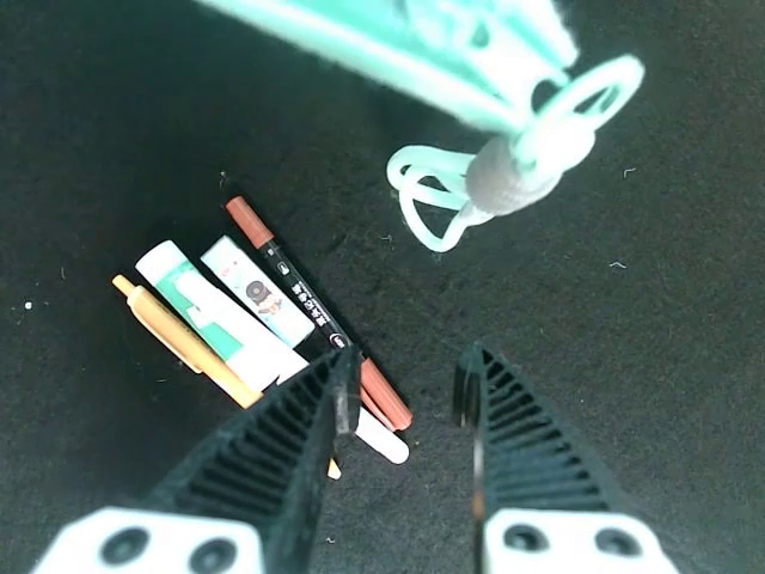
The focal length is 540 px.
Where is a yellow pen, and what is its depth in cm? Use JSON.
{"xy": [150, 311], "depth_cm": 26.7}
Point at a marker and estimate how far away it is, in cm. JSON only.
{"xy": [258, 233], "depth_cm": 27.4}
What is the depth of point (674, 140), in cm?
31.0
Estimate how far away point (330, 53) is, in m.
0.285
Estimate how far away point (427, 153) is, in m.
0.286
